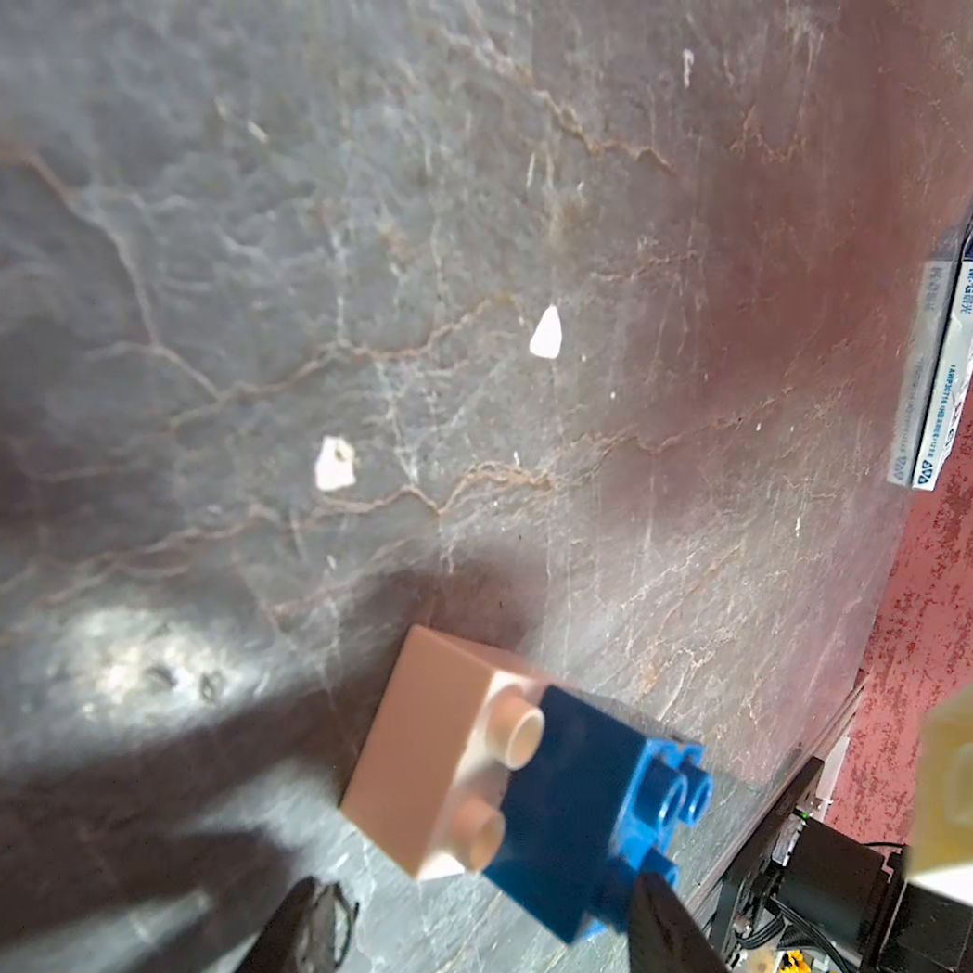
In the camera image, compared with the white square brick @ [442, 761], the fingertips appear lower.
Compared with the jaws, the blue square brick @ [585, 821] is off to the right.
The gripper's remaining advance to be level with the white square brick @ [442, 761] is 1.0 cm.
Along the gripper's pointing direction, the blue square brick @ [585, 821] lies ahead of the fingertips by 0.7 cm.
